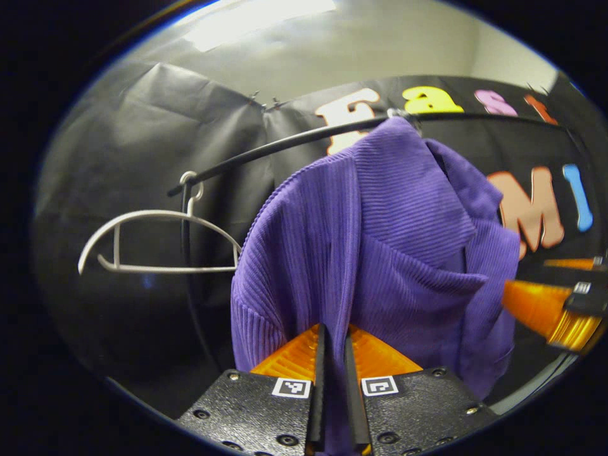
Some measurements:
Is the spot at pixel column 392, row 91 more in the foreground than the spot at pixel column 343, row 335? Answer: no
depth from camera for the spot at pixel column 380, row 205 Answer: 0.136m
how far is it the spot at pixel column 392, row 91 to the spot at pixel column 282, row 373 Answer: 0.948m
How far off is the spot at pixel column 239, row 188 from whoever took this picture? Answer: 0.584m
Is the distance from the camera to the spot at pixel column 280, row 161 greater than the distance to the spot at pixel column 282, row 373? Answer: yes
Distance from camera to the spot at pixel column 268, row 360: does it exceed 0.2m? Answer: no
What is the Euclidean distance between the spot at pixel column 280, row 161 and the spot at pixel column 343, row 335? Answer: 0.695m
